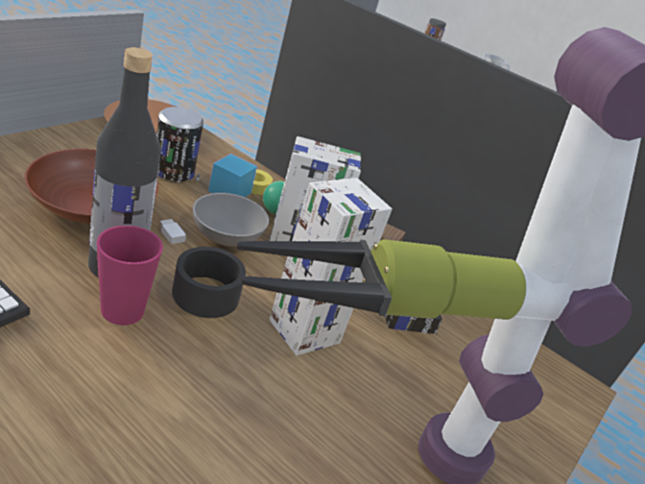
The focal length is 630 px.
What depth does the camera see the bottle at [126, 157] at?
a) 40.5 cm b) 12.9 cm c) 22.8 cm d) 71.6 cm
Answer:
d)
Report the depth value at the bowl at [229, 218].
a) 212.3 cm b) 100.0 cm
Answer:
b)
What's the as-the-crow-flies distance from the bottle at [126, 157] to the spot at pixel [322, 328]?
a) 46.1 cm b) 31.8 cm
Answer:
b)
